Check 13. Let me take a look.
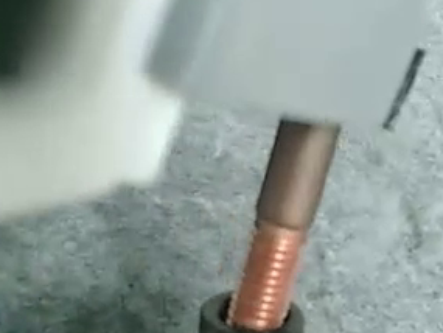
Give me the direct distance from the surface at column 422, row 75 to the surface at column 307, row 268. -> It comes to 121 millimeters.
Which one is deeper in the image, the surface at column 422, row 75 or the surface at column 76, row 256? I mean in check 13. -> The surface at column 422, row 75 is further.
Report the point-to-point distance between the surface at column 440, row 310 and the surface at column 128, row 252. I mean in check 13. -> Around 98 millimeters.
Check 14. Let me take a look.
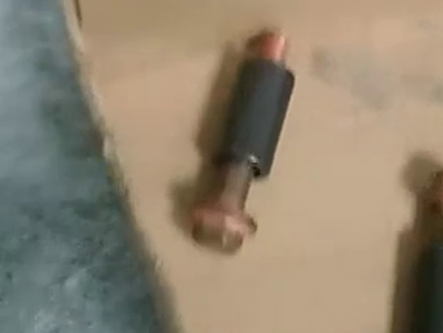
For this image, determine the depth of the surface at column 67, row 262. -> The camera is 206 millimeters from the surface at column 67, row 262.
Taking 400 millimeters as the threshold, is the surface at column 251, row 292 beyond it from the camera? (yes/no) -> no
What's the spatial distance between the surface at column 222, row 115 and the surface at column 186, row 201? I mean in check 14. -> Roughly 31 millimeters.
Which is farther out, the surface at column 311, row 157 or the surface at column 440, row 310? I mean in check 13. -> Farther: the surface at column 440, row 310
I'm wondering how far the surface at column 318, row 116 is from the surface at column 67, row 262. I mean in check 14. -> roughly 92 millimeters
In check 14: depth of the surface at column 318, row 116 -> The surface at column 318, row 116 sits about 232 millimeters away.
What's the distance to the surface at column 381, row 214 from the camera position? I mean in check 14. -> Depth: 225 millimeters.
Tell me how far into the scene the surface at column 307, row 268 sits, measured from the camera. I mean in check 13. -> Its depth is about 212 millimeters.
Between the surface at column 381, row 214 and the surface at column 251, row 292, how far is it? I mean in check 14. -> My estimate is 51 millimeters.
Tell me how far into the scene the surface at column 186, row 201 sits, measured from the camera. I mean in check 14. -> The surface at column 186, row 201 sits about 215 millimeters away.
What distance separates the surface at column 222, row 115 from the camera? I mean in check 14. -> It's about 226 millimeters away.
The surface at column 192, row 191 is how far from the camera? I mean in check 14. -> Maybe 217 millimeters.
